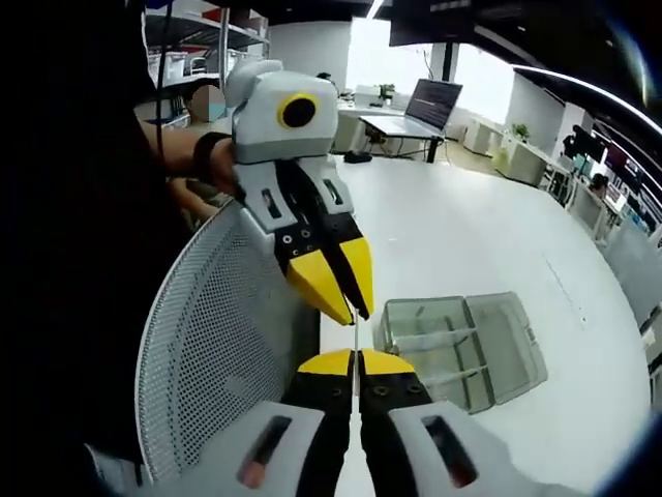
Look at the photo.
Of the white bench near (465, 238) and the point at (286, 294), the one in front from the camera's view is the point at (286, 294).
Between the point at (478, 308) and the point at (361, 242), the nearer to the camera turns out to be the point at (361, 242).
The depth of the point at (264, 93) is 0.104 m.
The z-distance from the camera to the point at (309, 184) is 0.154 m.
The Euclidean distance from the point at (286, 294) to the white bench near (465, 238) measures 0.398 m.
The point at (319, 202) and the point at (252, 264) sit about 0.145 m from each other.
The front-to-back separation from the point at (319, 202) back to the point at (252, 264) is 0.098 m.
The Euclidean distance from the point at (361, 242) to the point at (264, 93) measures 0.119 m.
